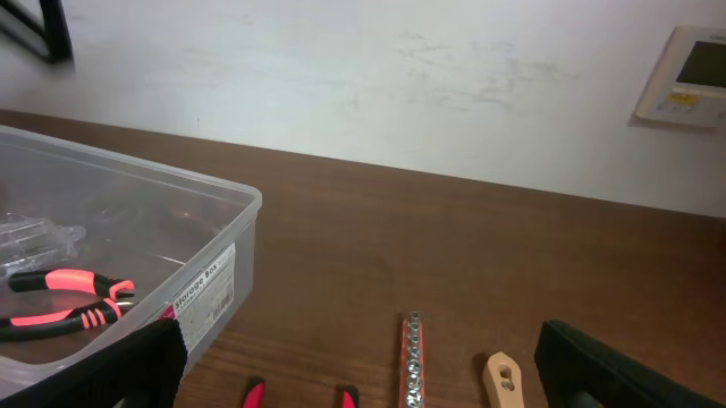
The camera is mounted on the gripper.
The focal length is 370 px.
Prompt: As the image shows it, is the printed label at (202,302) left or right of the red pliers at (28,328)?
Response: right

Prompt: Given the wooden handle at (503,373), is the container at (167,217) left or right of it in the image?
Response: left

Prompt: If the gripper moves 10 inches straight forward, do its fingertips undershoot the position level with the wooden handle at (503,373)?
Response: No

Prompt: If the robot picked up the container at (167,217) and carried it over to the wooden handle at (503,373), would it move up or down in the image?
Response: down

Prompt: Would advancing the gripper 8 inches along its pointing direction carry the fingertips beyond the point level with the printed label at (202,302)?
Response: Yes

